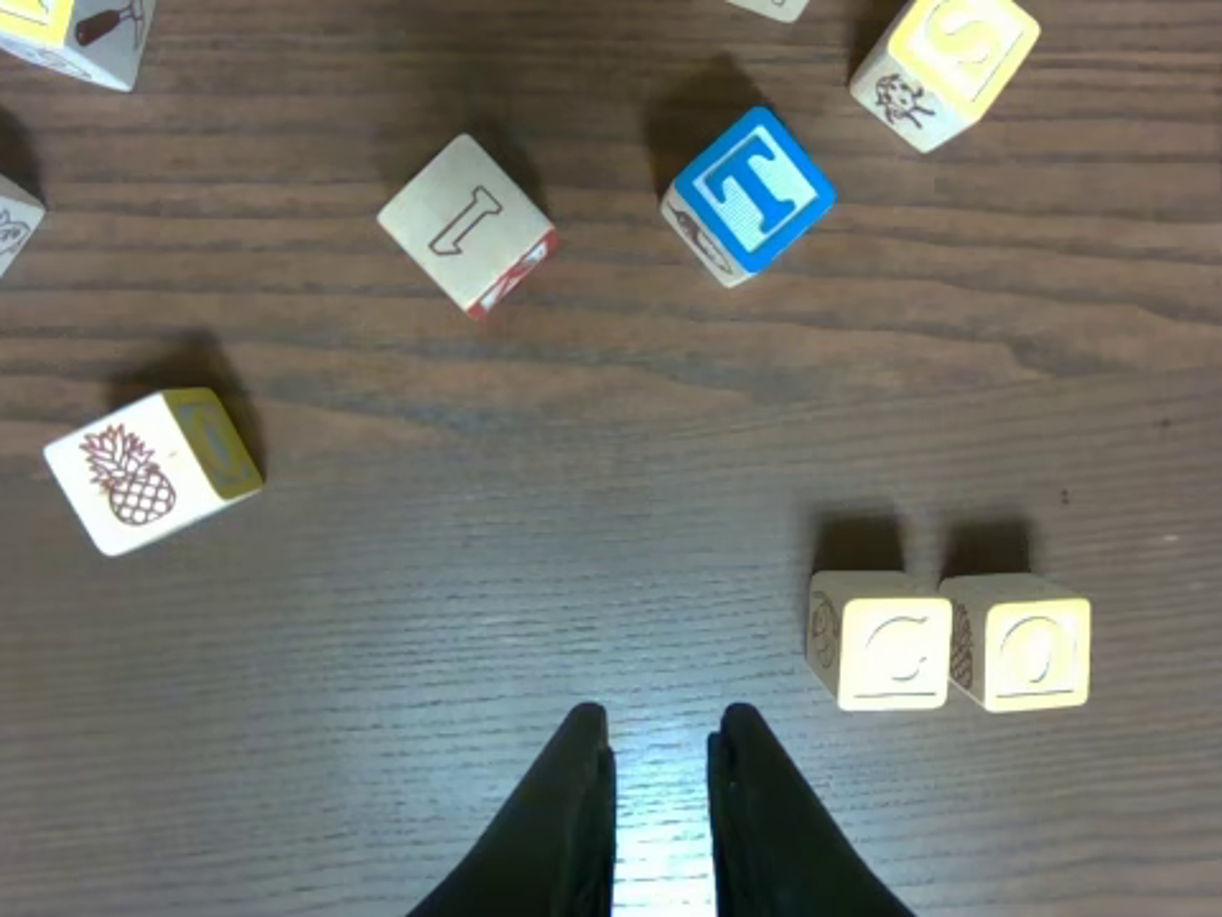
To centre the yellow block located at <963, 39>, which direction would be productive to pan, right or left?
Answer: right
Which would survive longer if the image were gradually cropped from the left: the yellow-faced cube located at <879, 627> or the white picture cube located at <154, 469>?
Answer: the yellow-faced cube
To line the white picture cube located at <154, 469> up horizontally with the yellow-faced cube located at <879, 627> in the image, which way should it slide, right or left?
Answer: right
Reading the image line by line, starting at the top like a page of text, which of the yellow-faced cube located at <879, 627> or the white picture cube located at <154, 469> comes earlier?
Answer: the white picture cube
